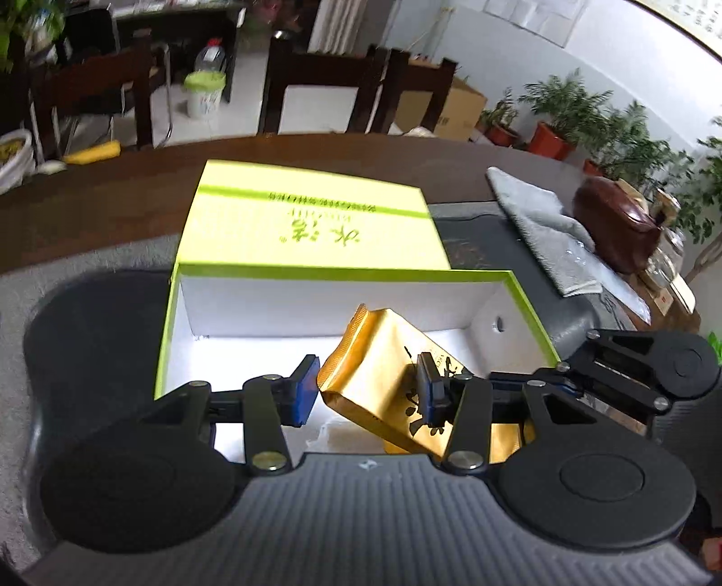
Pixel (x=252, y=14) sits 246.8 cm from the camera.
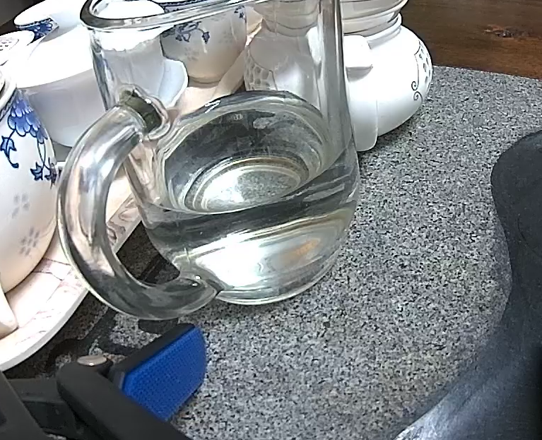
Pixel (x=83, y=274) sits 11.2 cm from the camera.
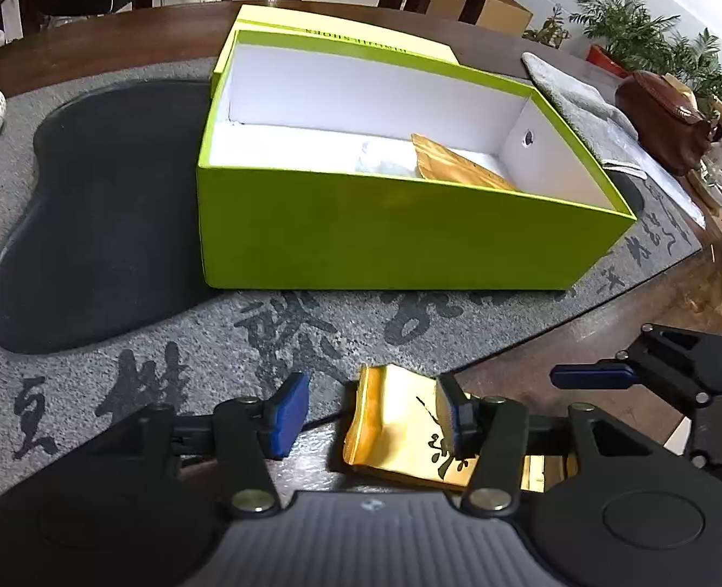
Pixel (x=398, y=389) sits 20.1 cm from the camera.
